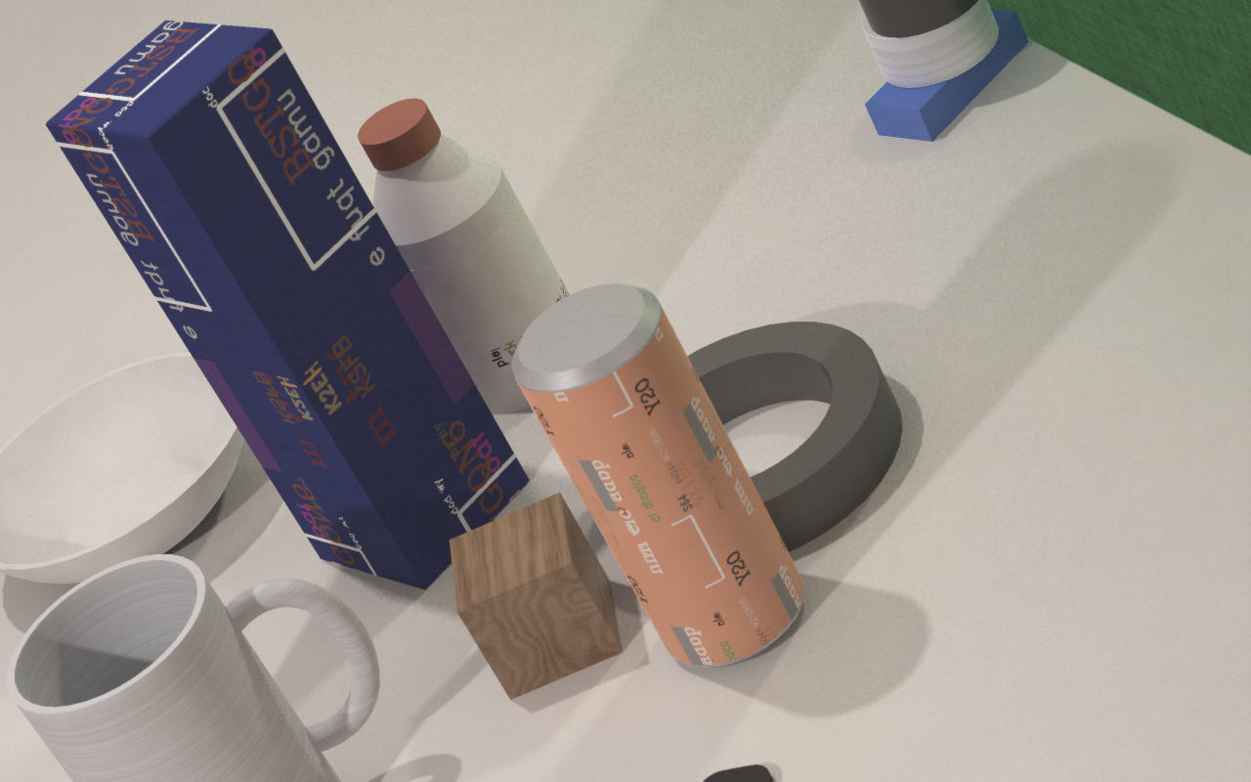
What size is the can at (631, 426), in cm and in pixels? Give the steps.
True size ≈ 14.0 cm
Edge pixels: (565, 297), (751, 658)
Apparent size = √((751 − 565)² + (658 − 297)²) = 406 px
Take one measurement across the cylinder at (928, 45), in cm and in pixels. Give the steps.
True size ≈ 5.2 cm
Edge pixels: (873, 52), (997, 38)
Apparent size = √((997 − 873)² + (52 − 38)²) = 125 px
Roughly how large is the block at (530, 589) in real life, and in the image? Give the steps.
True size ≈ 6.1 cm
Edge pixels: (499, 518), (567, 675)
Apparent size = √((567 − 499)² + (675 − 518)²) = 171 px
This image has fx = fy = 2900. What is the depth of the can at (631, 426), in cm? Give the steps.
Depth = focal length × true size / apparent size = 2900 × 14.0 / 406 = 100.0 cm
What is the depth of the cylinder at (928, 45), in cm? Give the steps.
Depth = focal length × true size / apparent size = 2900 × 5.2 / 125 = 120.6 cm
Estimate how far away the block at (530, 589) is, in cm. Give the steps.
Depth = focal length × true size / apparent size = 2900 × 6.1 / 171 = 103.5 cm
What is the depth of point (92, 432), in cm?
127.1
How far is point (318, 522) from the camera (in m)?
1.129
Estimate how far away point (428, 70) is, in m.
1.466
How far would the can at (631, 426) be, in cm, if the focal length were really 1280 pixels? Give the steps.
Depth = focal length × true size / apparent size = 1280 × 14.0 / 406 = 44.1 cm
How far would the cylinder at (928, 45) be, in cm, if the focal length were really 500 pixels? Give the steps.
Depth = focal length × true size / apparent size = 500 × 5.2 / 125 = 20.8 cm
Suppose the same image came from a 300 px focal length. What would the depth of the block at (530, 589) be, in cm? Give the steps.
Depth = focal length × true size / apparent size = 300 × 6.1 / 171 = 10.7 cm
